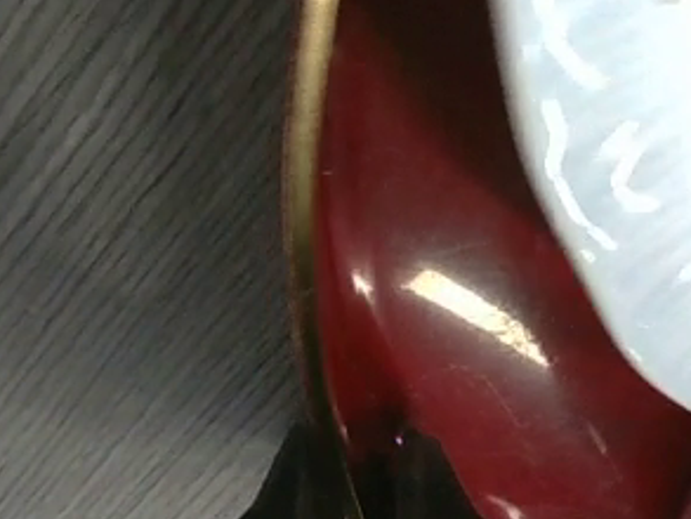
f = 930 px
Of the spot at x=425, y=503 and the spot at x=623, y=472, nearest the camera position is the spot at x=425, y=503.
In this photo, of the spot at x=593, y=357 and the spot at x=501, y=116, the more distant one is the spot at x=593, y=357.
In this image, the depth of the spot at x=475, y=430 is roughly fourteen centimetres.
